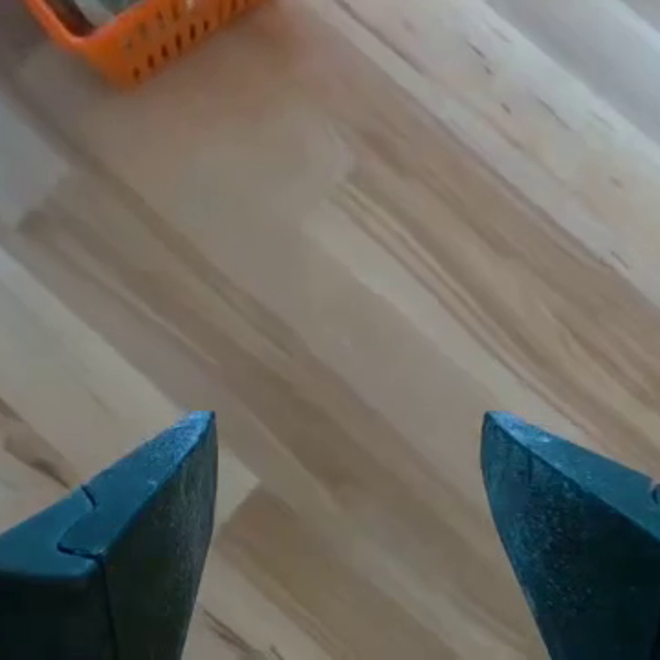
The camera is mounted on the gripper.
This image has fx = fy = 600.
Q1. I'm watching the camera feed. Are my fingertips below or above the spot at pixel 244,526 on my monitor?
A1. above

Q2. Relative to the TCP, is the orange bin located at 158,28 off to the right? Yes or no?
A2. no

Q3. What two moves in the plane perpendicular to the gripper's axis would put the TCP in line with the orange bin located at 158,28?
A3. left: 2.5 in, up: 3.3 in

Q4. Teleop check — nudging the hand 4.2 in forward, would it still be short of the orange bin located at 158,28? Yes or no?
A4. yes

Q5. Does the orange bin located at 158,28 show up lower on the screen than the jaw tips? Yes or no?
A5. no

